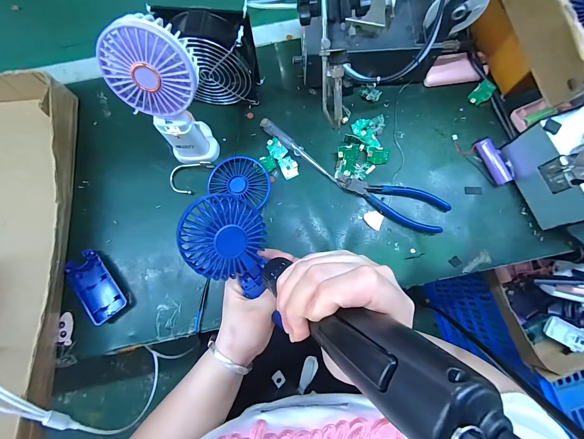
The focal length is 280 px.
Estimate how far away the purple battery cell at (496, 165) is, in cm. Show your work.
Opposite edges: (481, 140), (506, 183)
Actual span parallel to the image plane: about 7.1 cm
Span in pixels = sqrt((506 - 481)^2 + (183 - 140)^2) = 50 px
Depth = focal length * actual span / span in pixels = 280 * 7.1 / 50 = 39.8 cm
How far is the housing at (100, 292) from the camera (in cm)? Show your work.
Opposite edges: (69, 262), (107, 321)
Actual span parallel to the image plane: about 9.2 cm
Span in pixels = sqrt((107 - 69)^2 + (321 - 262)^2) = 70 px
Depth = focal length * actual span / span in pixels = 280 * 9.2 / 70 = 36.8 cm
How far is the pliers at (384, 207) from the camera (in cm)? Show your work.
Opposite edges: (349, 178), (444, 212)
Actual span parallel to the image plane: about 14.0 cm
Span in pixels = sqrt((444 - 349)^2 + (212 - 178)^2) = 101 px
Depth = focal length * actual span / span in pixels = 280 * 14.0 / 101 = 38.8 cm
